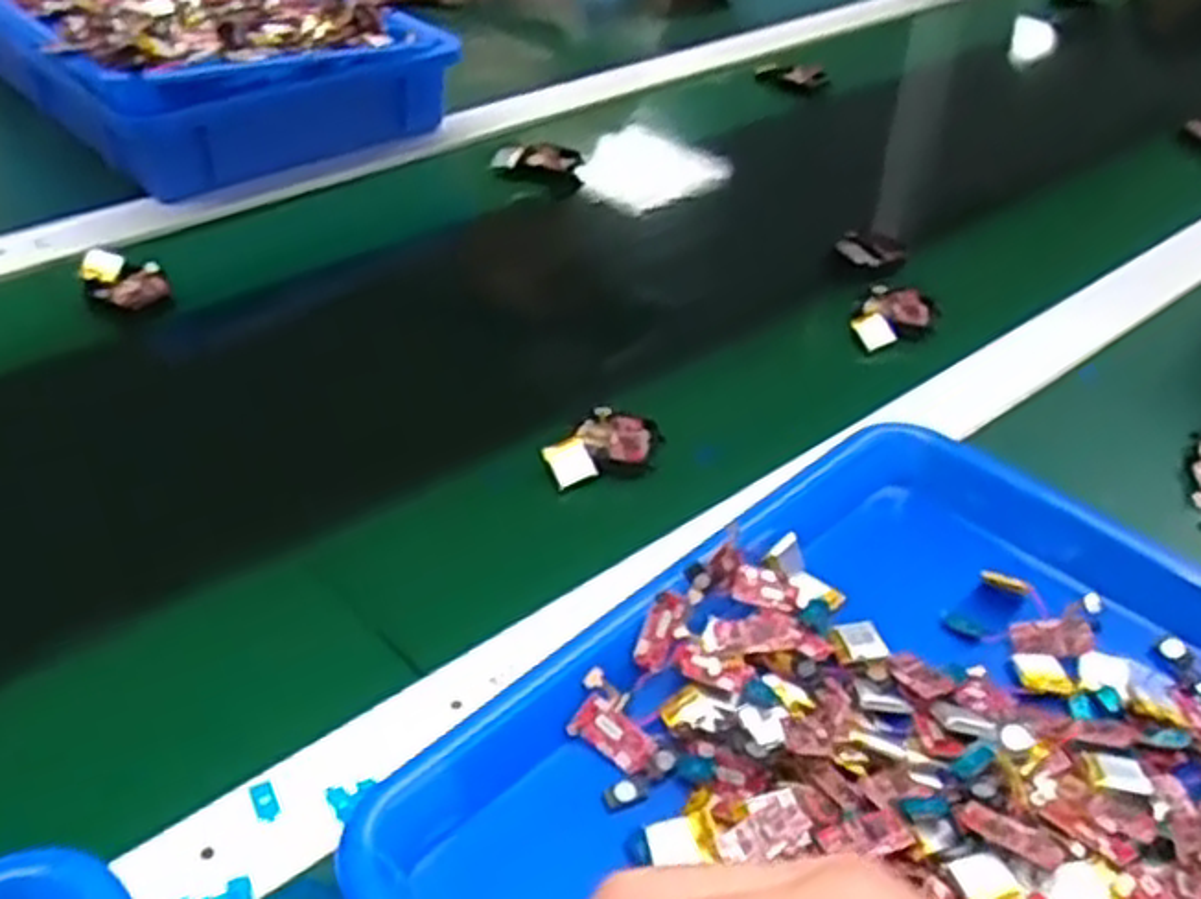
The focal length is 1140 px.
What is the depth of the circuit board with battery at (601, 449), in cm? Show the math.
Endpoints: (541, 458), (661, 433)
Physical span ≈ 5.9 cm
Span in the image = √((661 - 541)² + (458 - 433)²) = 123 px
Depth = focal length × physical span / span in the image = 1140 × 5.9 / 123 = 54.7 cm
